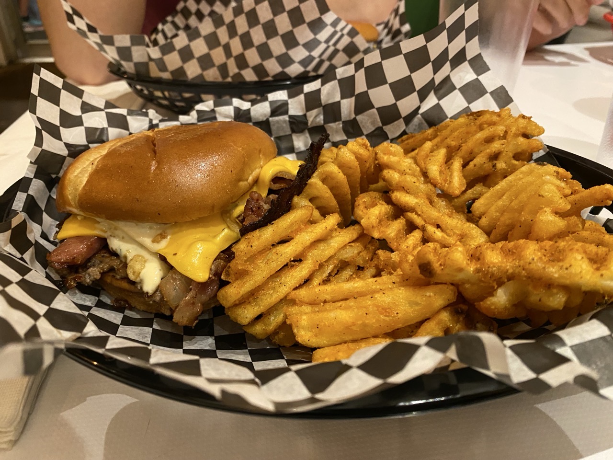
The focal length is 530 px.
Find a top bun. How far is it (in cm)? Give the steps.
Position in the image: (166, 173)
Opposite edges: (57, 195), (275, 151)
Apparent size = √((275 - 57)² + (195 - 151)²) = 222 px
Real size ≈ 10.9 cm
Depth = focal length × real size / apparent size = 530 × 10.9 / 222 = 26.0 cm
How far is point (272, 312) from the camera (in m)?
0.238
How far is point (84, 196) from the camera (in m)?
0.259
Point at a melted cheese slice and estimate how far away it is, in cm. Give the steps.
Position in the image: (175, 237)
Opposite edges: (59, 239), (296, 173)
Apparent size = √((296 - 59)² + (239 - 173)²) = 246 px
Real size ≈ 12.3 cm
Depth = focal length × real size / apparent size = 530 × 12.3 / 246 = 26.5 cm
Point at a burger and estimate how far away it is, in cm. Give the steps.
Position in the image: (164, 213)
Opposite edges: (59, 274), (275, 149)
Apparent size = √((275 - 59)² + (274 - 149)²) = 250 px
Real size ≈ 12.3 cm
Depth = focal length × real size / apparent size = 530 × 12.3 / 250 = 26.1 cm
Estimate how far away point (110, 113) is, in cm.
33.4
